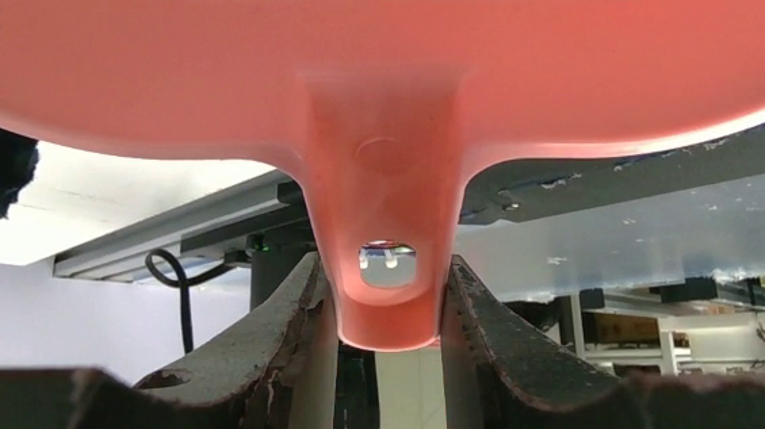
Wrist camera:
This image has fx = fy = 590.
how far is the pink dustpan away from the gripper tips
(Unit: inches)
2.7 in
